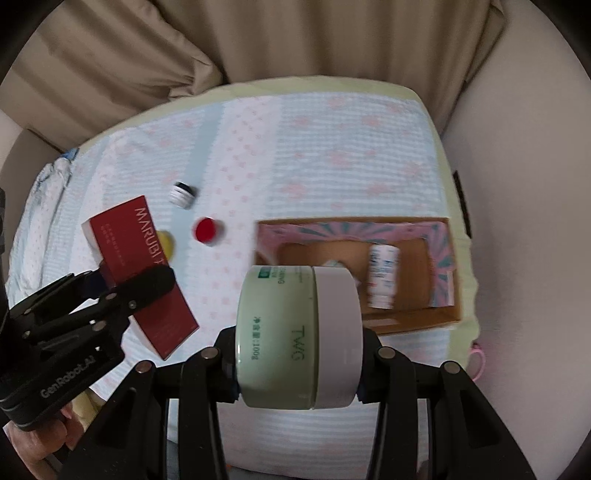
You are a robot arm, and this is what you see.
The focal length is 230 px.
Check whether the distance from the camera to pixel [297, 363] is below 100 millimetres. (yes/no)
Yes
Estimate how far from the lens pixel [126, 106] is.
Approximately 60.8 centimetres
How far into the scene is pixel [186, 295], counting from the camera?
Approximately 43.0 centimetres
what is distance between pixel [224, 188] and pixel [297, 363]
Approximately 46.7 centimetres
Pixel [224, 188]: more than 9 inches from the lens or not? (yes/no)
Yes
